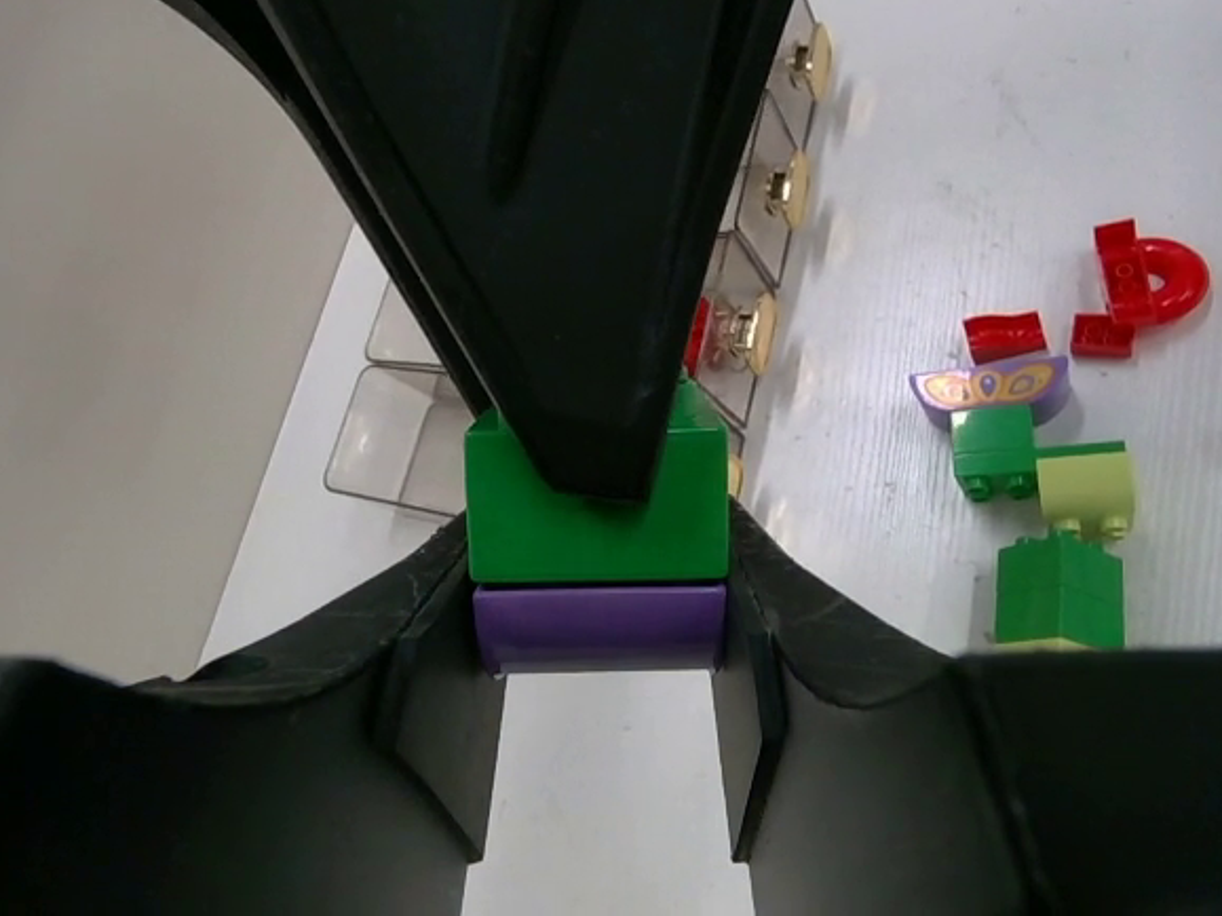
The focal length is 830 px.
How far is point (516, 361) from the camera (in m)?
0.087
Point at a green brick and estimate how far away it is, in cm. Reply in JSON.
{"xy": [993, 435], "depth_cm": 33.8}
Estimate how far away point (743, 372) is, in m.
0.420
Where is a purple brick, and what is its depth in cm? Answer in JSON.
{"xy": [570, 630], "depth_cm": 10.2}
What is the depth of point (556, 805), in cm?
40.5
